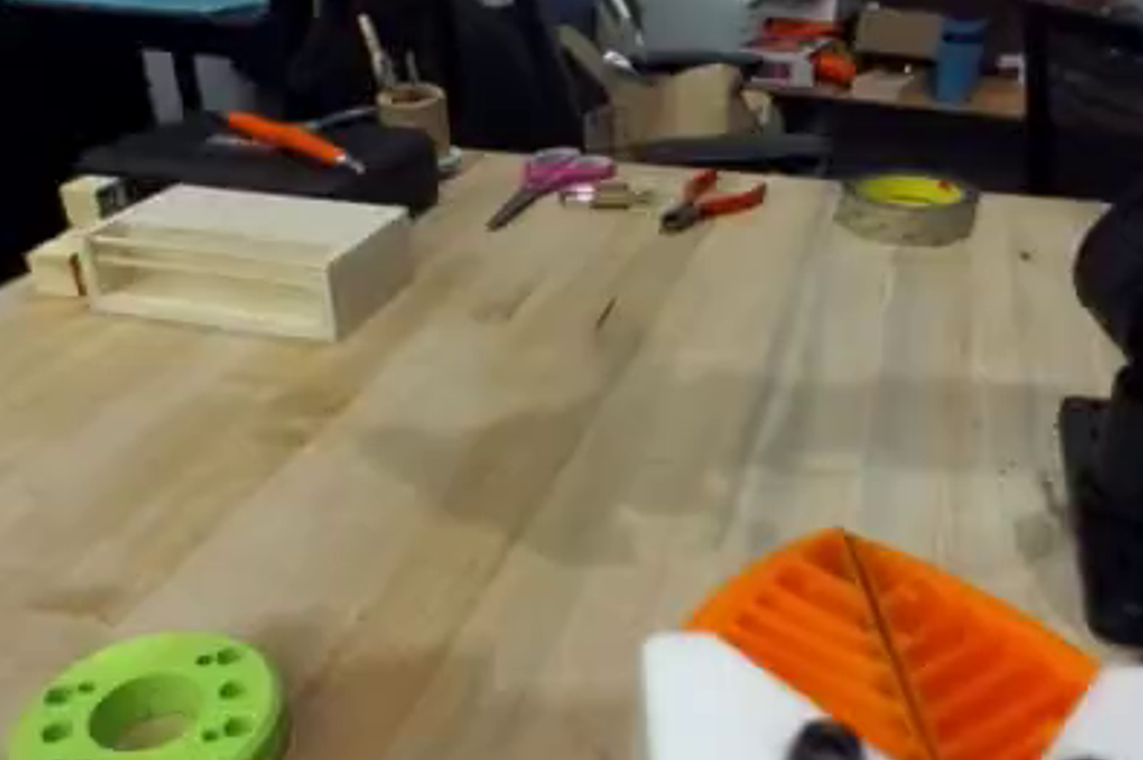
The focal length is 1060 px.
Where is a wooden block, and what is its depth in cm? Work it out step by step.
Location: (242, 262)
Edges: (86, 243), (406, 279)
Span in the image = √((406 - 86)² + (279 - 243)²) = 322 px
Actual span ≈ 20.8 cm
Distance = focal length × actual span / span in the image = 1060 × 20.8 / 322 = 68.5 cm
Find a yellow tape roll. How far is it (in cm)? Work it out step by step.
Location: (900, 207)
Edges: (839, 210), (976, 210)
Span in the image = 976 - 839 = 137 px
Actual span ≈ 10.2 cm
Distance = focal length × actual span / span in the image = 1060 × 10.2 / 137 = 78.9 cm
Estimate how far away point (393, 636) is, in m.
0.426
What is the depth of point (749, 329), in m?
0.674
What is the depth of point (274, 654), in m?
0.418
